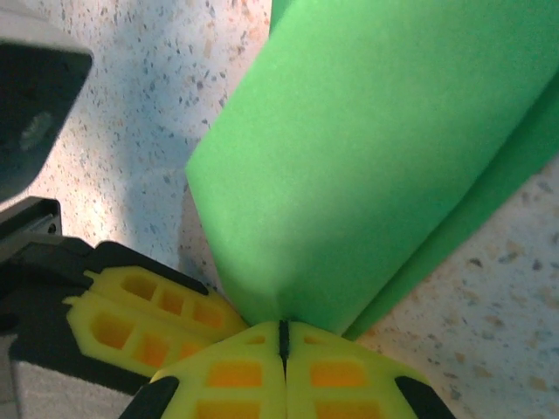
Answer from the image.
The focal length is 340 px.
[INFO] depth reading for the point at [397, 236]: 2.6 in
[INFO] distance from camera to the point at [291, 275]: 3.3 in
[INFO] distance from camera to the point at [439, 250]: 2.7 in
